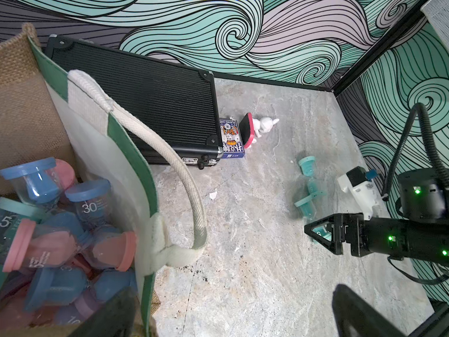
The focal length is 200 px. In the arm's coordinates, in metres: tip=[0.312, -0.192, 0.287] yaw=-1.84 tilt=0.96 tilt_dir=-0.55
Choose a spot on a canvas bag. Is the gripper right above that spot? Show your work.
Canvas bag: pixel (1, 106)
Going straight down, the gripper lands at: (172, 282)
Gap right in the image: about -0.172 m
Gap up in the image: about 0.126 m
Image right, in the arm's axes = (cos(yaw), sin(yaw)) = (cos(-1.84), sin(-1.84)) = (-0.266, -0.964)
Image up, in the arm's axes = (-sin(yaw), cos(yaw)) = (0.964, -0.266)
Move = gap right * image right + gap up * image up = -0.172 * (-0.266, -0.964) + 0.126 * (0.964, -0.266) = (0.167, 0.132) m
New position = tip + move = (0.312, -0.192) + (0.167, 0.132) = (0.479, -0.060) m
Length of the move = sqrt(0.167^2 + 0.132^2) = 0.213 m
Lined up (within 0.02 m)? 0.213 >= 0.02, so no
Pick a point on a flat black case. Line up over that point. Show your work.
Flat black case: pixel (154, 100)
Going straight down, the gripper lands at: (172, 282)
Gap right in the image: about -0.077 m
Gap up in the image: about 0.289 m
Image right, in the arm's axes = (cos(yaw), sin(yaw)) = (cos(-1.84), sin(-1.84)) = (-0.266, -0.964)
Image up, in the arm's axes = (-sin(yaw), cos(yaw)) = (0.964, -0.266)
Move = gap right * image right + gap up * image up = -0.077 * (-0.266, -0.964) + 0.289 * (0.964, -0.266) = (0.299, -0.003) m
New position = tip + move = (0.312, -0.192) + (0.299, -0.003) = (0.611, -0.195) m
Length of the move = sqrt(0.299^2 + (-0.003)^2) = 0.299 m
Lined up before the move (within 0.02 m)? 0.299 >= 0.02, so no
